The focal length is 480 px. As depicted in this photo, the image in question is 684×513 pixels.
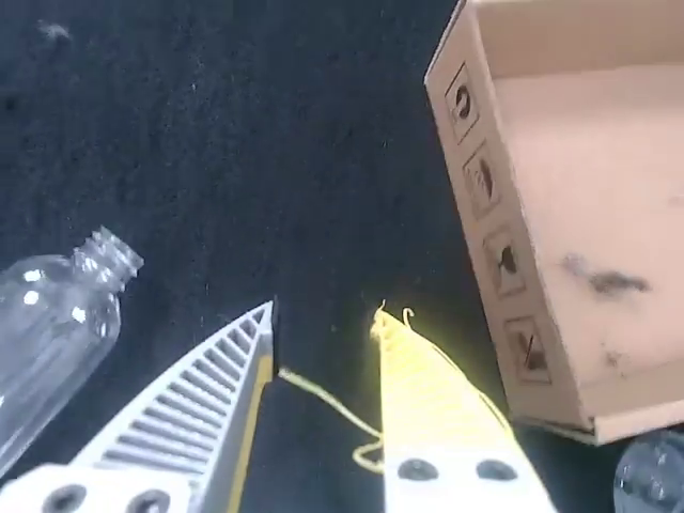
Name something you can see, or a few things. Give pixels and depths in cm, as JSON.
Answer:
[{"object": "box wall", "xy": [502, 268], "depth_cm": 17.8}]

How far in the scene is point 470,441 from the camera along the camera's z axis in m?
0.082

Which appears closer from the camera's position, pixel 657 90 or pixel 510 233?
pixel 510 233

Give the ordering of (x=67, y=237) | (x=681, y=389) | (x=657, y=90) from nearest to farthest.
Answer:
(x=681, y=389) → (x=67, y=237) → (x=657, y=90)

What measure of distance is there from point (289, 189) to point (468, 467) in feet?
0.489

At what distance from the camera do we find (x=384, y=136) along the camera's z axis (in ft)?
0.715

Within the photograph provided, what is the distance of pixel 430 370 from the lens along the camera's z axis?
0.342 ft

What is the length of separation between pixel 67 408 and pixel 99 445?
0.383 feet

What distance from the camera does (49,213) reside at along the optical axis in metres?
0.195

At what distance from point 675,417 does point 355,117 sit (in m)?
0.161

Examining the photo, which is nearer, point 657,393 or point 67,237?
point 657,393

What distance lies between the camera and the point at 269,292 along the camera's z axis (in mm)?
195

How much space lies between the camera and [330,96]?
8.68 inches

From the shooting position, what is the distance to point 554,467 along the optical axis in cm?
18.8

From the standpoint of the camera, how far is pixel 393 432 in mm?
87

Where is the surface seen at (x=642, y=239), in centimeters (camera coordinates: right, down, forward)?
(13.8, -0.4, 21.6)

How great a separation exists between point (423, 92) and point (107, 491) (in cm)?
20.4

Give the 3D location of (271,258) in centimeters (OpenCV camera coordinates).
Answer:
(-2.4, 0.3, 19.9)
